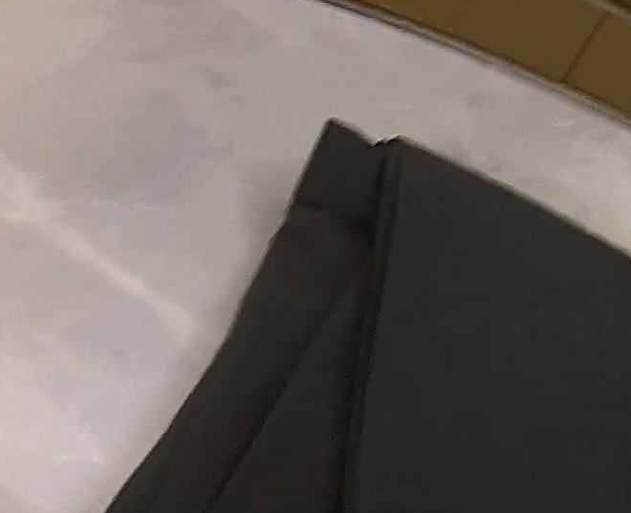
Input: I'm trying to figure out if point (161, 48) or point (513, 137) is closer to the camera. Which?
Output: point (161, 48)
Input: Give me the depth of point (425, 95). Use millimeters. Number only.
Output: 397
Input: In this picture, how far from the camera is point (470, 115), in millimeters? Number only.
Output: 400
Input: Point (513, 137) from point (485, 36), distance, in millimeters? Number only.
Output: 1011
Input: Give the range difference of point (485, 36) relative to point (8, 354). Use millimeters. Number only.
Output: 1143
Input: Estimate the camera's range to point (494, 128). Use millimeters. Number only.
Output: 398
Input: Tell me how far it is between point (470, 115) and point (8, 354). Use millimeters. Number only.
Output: 298
